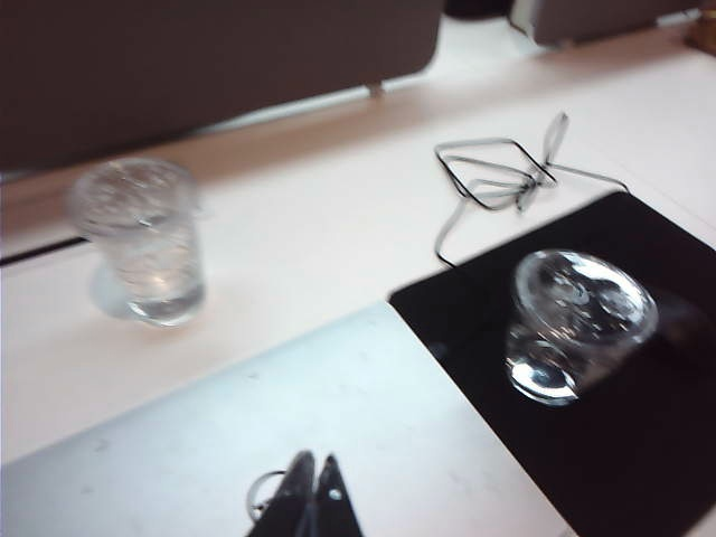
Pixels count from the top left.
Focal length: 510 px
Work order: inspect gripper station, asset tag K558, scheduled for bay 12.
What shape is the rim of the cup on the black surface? Its rim is round.
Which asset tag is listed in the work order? K558
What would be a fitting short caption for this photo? Clear cups on a tabletop
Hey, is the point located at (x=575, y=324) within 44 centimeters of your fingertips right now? Yes.
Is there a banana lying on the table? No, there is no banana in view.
